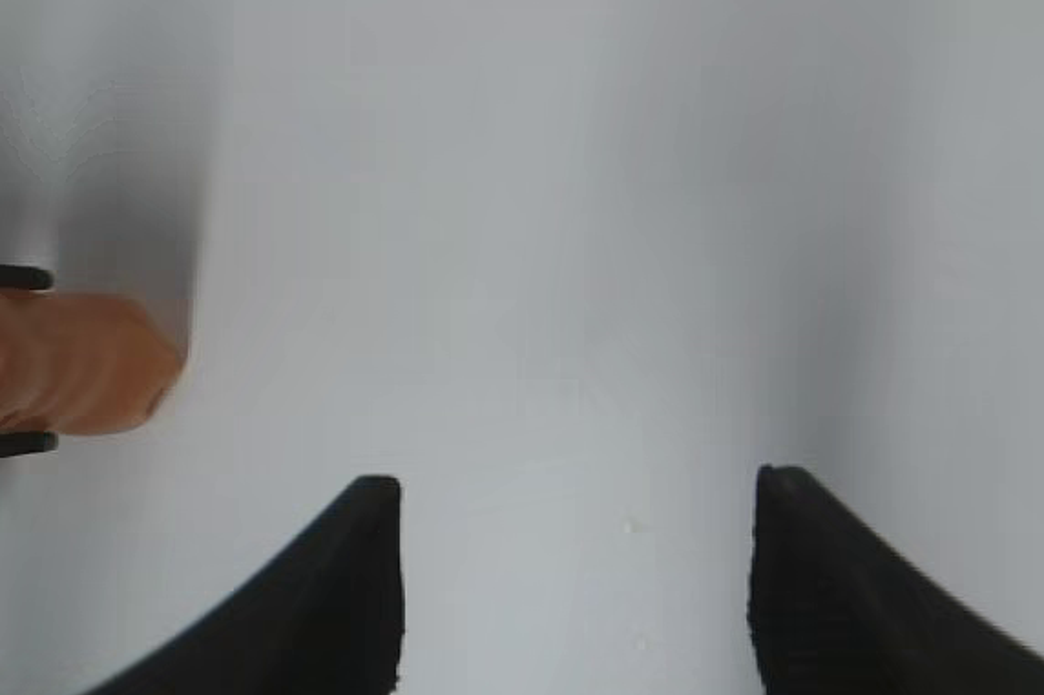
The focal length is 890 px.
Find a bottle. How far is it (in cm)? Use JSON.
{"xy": [83, 365], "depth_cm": 35.2}
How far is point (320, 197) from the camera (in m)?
0.399
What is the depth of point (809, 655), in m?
0.097
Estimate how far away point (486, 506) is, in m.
0.393
